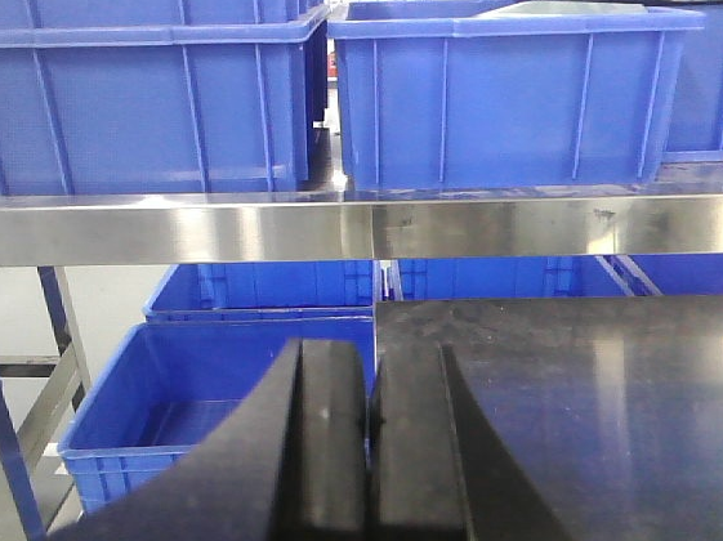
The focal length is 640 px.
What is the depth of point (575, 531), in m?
0.367
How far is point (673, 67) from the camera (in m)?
0.609
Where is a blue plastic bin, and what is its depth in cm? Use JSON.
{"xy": [459, 101], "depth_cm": 62.2}
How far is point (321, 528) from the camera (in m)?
0.080
